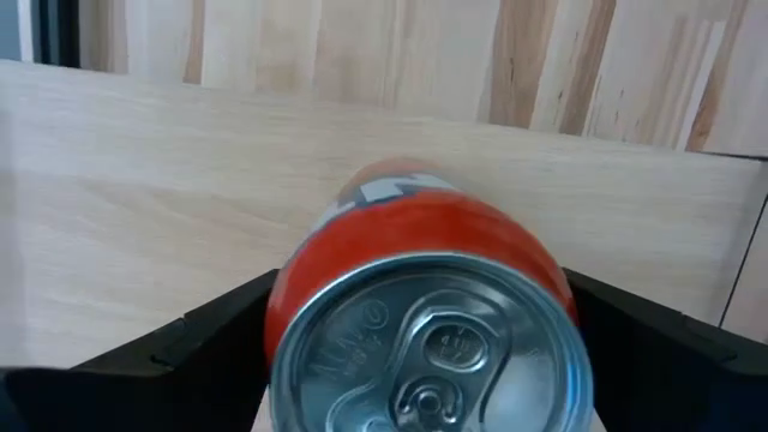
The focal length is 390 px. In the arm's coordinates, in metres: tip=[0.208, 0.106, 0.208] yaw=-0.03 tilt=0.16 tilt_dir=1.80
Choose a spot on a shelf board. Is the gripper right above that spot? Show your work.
Shelf board: at (143, 191)
Going straight down, the gripper lands at: (422, 287)
Gap right in the image ≈ -0.127 m
Gap up in the image ≈ 0.018 m
Image right, in the arm's axes = (cos(yaw), sin(yaw)) = (cos(-0.03), sin(-0.03)) = (1.000, -0.030)
Image up, in the arm's axes = (-sin(yaw), cos(yaw)) = (0.030, 1.000)
Move = gap right · image right + gap up · image up = -0.127 · (1.000, -0.030) + 0.018 · (0.030, 1.000) = (-0.126, 0.022) m
New position = tip + move = (0.208, 0.106) + (-0.126, 0.022) = (0.082, 0.128) m
Distance to move = √((-0.126)² + 0.022²) = 0.128 m
Lined up (within 0.02 m)? 0.128 ≥ 0.02, so no
